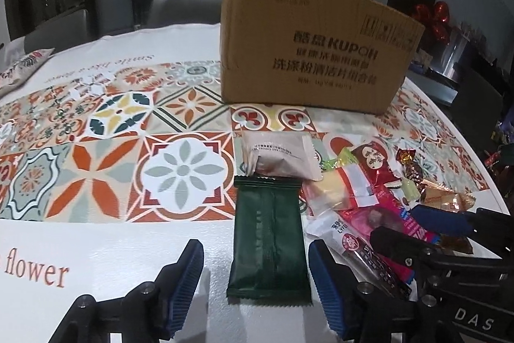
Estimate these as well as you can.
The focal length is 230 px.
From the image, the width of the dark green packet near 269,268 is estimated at 2 inches.
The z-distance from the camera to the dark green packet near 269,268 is 5 inches.
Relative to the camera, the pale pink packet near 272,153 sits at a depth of 7 inches.
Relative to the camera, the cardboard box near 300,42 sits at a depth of 8 inches.
